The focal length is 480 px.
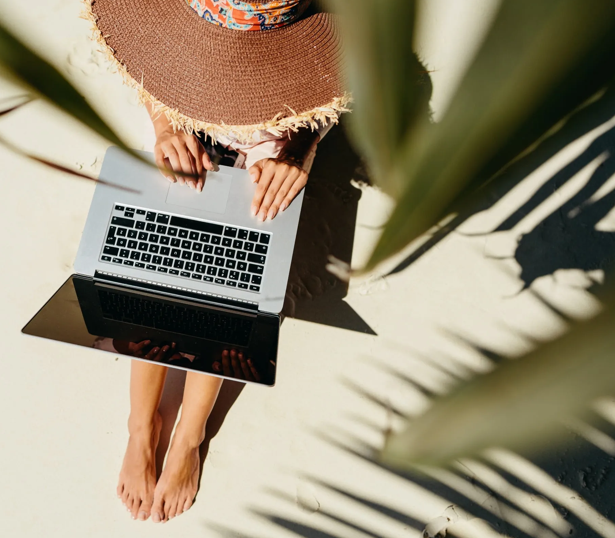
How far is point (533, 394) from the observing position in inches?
48.3

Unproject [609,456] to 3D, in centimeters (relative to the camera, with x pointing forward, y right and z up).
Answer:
(123, 76, -47)

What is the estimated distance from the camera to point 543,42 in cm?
72

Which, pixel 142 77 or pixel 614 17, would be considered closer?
pixel 614 17

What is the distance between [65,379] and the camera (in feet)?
3.79

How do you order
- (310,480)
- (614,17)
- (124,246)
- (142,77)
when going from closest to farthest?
(614,17), (142,77), (124,246), (310,480)

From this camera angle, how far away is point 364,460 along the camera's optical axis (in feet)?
3.85

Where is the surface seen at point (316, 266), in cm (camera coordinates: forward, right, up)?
(127, 2, 1)

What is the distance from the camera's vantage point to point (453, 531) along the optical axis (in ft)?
3.78

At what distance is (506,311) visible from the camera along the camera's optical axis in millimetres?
1306

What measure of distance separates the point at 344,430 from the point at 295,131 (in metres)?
0.71

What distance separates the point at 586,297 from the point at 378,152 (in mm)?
686

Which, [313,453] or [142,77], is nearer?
[142,77]

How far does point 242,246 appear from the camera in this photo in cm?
99

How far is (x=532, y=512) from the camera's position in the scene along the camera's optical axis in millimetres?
1175

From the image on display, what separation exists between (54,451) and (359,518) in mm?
735

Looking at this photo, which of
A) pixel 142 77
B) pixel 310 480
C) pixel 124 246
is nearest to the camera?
pixel 142 77

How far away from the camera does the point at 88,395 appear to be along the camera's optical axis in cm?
115

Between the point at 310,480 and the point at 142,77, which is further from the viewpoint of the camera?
the point at 310,480

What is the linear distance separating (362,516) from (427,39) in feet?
4.35

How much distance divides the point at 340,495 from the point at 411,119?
1.00m

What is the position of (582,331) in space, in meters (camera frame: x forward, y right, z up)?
(1.33, 0.74, -0.17)

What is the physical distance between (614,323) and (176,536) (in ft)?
4.02
